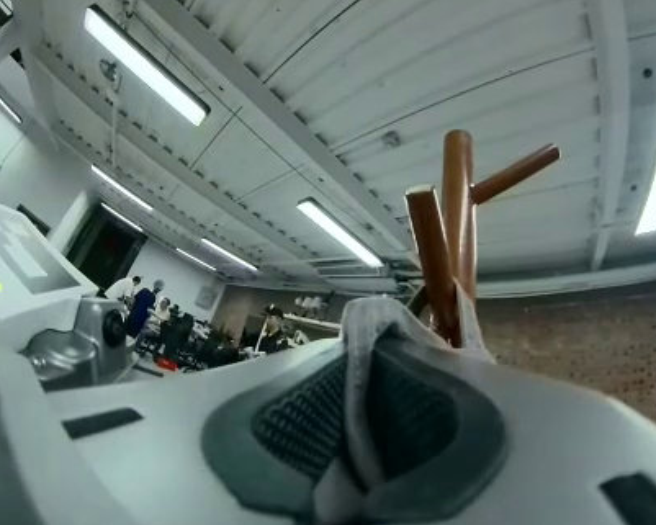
Give me the depth of point [188, 306].

5.56 m

Quick one: depth of point [233, 172]?

2.52 m

What distance separates point [496, 241] from the camera?

2.17 m

Which sits in front relative to the camera, point [151, 185] or point [534, 329]?

Point [534, 329]

Which would the camera see as farther away: point [306, 287] or point [509, 177]?

Point [306, 287]

